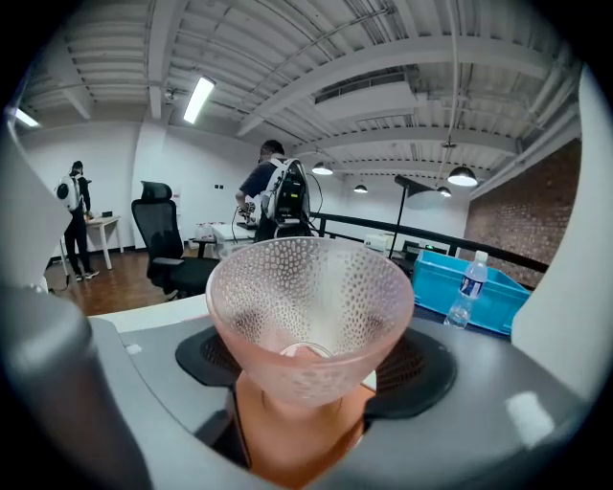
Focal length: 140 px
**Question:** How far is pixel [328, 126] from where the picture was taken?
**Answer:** Roughly 287.3 centimeters from the viewpoint.

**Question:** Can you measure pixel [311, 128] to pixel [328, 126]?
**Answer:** Roughly 42.8 centimeters.

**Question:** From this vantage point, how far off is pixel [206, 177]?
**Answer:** Roughly 288.6 centimeters from the viewpoint.

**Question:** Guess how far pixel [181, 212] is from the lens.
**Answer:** Estimated at 266.3 centimeters.

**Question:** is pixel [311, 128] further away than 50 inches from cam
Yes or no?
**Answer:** Yes.

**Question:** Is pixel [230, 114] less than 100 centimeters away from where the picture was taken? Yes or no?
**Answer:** No.

